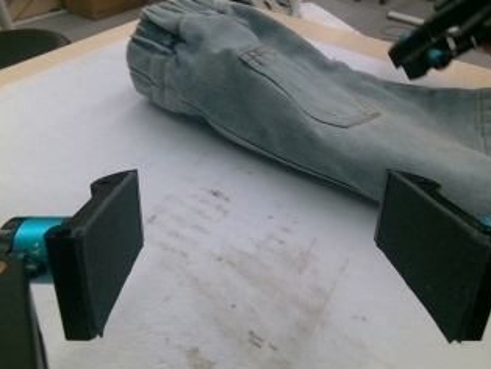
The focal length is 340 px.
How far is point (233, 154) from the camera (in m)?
0.281
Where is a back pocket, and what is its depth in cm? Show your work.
Position in the image: (322, 99)
Edges: (244, 52), (362, 123)
Size in the image = √((362 − 244)² + (123 − 52)²) = 138 px
True size ≈ 10.1 cm
Distance from the camera = focal length × true size / size in the image = 340 × 10.1 / 138 = 24.9 cm
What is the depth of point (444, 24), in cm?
32.5
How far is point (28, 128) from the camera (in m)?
0.293
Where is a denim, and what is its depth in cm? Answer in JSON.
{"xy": [224, 66], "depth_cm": 25.0}
